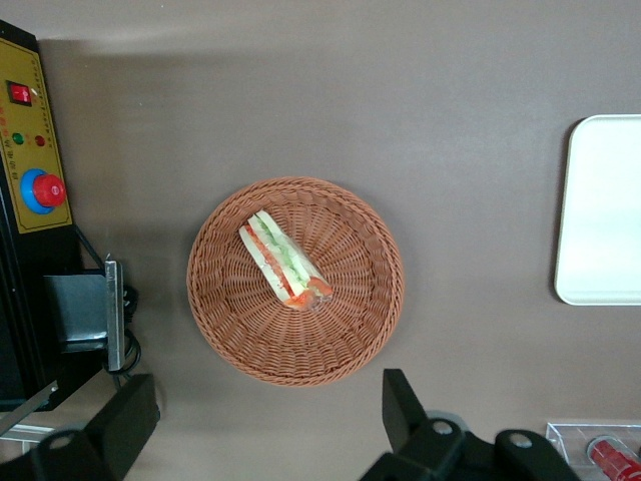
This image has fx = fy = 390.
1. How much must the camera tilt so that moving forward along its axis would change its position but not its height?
Approximately 80°
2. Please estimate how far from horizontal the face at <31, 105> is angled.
Approximately 89°
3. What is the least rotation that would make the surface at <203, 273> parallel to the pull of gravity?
Approximately 30°
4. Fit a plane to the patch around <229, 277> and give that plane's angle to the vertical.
Approximately 87°
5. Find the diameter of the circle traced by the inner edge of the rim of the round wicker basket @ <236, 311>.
Approximately 27.4 centimetres
